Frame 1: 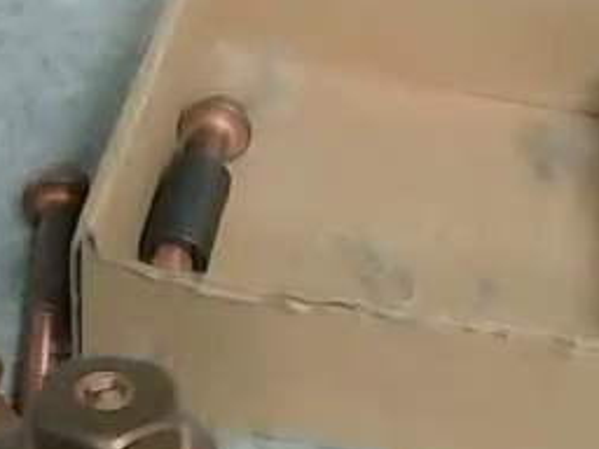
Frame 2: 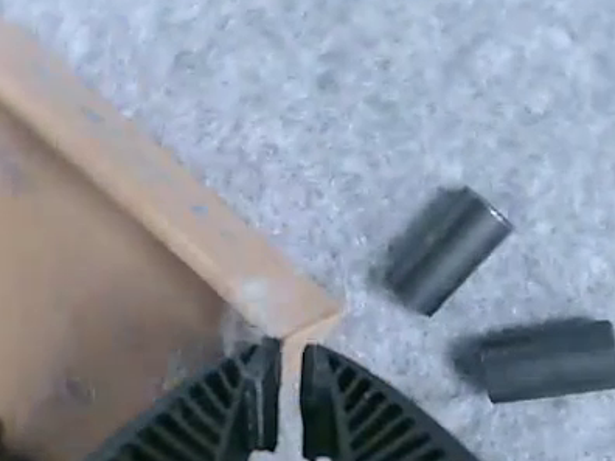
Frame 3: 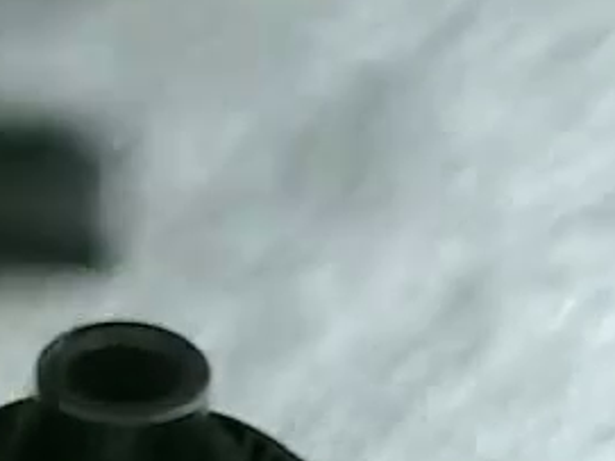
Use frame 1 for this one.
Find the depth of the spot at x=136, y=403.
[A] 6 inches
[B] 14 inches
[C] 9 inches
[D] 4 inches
[D] 4 inches
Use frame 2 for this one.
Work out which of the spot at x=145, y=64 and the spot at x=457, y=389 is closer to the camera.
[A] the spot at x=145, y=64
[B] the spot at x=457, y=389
[B] the spot at x=457, y=389
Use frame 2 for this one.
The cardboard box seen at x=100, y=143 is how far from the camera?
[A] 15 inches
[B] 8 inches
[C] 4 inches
[B] 8 inches
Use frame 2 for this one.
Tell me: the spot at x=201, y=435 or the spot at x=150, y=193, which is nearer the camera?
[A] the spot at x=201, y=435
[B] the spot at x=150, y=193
[A] the spot at x=201, y=435
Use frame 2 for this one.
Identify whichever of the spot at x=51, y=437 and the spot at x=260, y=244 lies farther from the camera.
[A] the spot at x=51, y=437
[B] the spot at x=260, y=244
[A] the spot at x=51, y=437
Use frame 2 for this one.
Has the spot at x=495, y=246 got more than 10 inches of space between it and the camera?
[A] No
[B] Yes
[A] No
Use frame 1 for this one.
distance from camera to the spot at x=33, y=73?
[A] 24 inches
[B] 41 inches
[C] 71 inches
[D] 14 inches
[D] 14 inches
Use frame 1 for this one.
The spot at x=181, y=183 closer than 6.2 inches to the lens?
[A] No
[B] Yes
[A] No
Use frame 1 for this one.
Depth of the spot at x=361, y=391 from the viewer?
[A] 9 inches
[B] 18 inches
[A] 9 inches
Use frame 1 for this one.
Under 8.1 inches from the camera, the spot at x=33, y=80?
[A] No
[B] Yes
[A] No
